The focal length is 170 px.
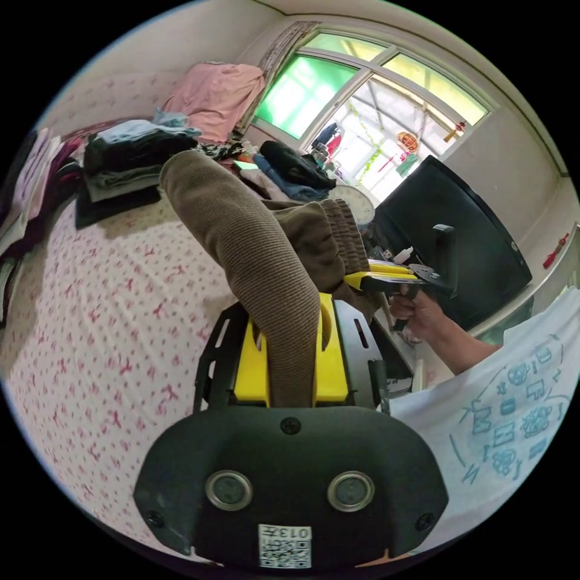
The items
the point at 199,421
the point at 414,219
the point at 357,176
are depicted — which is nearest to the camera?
the point at 199,421

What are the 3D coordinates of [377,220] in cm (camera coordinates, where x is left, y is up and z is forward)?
(-51.8, 44.8, 89.5)

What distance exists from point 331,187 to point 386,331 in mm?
685

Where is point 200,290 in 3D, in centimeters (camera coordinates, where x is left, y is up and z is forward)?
(18.1, 0.8, 30.9)

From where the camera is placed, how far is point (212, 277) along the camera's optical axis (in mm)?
339

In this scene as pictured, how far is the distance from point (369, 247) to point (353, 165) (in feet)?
12.196

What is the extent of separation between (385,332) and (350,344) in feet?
1.996

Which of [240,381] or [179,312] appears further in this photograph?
[179,312]

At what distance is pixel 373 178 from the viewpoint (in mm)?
3086

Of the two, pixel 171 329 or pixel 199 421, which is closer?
pixel 199 421

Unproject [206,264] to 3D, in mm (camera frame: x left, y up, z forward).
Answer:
(189, 68, 345)

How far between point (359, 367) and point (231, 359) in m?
0.060

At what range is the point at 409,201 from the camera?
0.729 meters

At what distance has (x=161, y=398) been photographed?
0.179 metres

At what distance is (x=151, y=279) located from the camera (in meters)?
0.257

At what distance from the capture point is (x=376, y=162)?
2822 mm

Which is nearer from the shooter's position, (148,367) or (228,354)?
(228,354)

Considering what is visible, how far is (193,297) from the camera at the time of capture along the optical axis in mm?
292

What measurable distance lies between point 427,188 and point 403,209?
0.189 metres

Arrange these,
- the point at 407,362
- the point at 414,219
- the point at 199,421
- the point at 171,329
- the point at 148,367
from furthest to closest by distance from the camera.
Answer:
the point at 414,219, the point at 407,362, the point at 171,329, the point at 148,367, the point at 199,421

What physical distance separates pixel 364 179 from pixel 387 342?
4.139 meters

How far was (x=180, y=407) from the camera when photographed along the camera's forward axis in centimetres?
18.8

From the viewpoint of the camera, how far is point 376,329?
595 mm
